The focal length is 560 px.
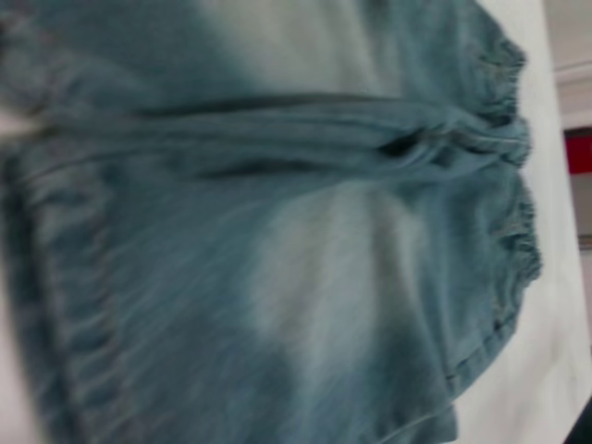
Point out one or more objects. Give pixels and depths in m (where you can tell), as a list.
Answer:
- waistband (514, 138)
- shorts (277, 277): 0.256 m

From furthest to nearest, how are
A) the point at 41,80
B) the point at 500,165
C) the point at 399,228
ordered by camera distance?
the point at 500,165, the point at 399,228, the point at 41,80

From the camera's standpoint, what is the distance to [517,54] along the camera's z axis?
1.887ft

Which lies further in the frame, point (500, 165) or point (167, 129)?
point (500, 165)

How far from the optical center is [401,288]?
335 mm

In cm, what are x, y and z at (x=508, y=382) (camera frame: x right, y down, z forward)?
(18.8, 13.6, 49.0)

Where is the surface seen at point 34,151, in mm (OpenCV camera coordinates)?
(-76, -22, 168)

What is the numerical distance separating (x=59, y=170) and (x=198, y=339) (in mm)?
83

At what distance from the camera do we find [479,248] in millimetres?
450

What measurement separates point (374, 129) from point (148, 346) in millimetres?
143

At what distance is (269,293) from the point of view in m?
0.250

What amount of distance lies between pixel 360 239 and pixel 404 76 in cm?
12.9

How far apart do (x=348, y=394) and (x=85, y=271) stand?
165mm

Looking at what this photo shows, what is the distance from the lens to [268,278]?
252mm

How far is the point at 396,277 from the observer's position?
0.335 m

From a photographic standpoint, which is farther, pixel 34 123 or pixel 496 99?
pixel 496 99

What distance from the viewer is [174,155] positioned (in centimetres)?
19.9

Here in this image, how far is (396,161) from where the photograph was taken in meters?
0.279
